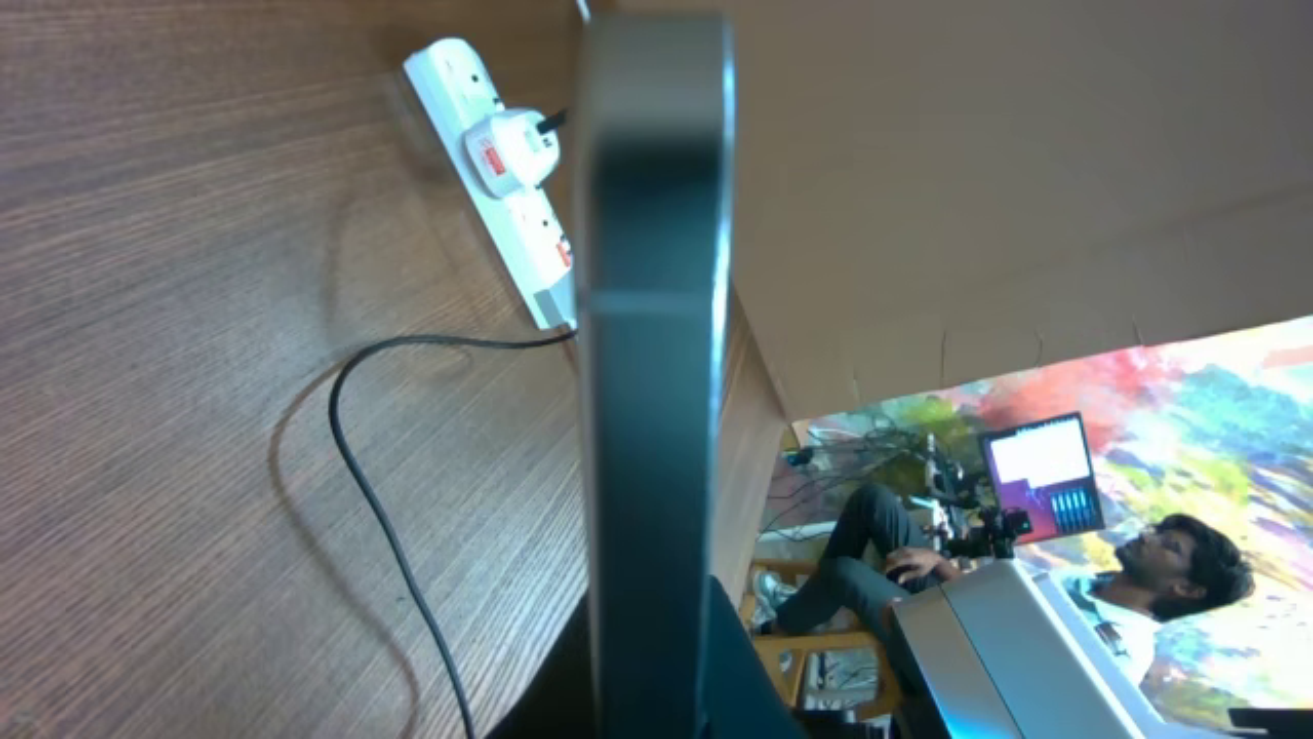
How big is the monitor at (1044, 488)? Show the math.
True size ≈ 42.1 cm
Edge pixels: (1028, 423), (1056, 537)
Size in pixels = √((1056 − 1028)² + (537 − 423)²) = 117 px
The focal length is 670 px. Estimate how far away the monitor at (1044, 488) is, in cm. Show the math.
Distance from the camera = focal length × true size / size in pixels = 670 × 42.1 / 117 = 241.1 cm
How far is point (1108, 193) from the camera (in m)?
0.692
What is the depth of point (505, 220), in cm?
46.2
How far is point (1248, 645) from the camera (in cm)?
251.1
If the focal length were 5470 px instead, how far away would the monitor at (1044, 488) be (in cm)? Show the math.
Distance from the camera = focal length × true size / size in pixels = 5470 × 42.1 / 117 = 1968.3 cm
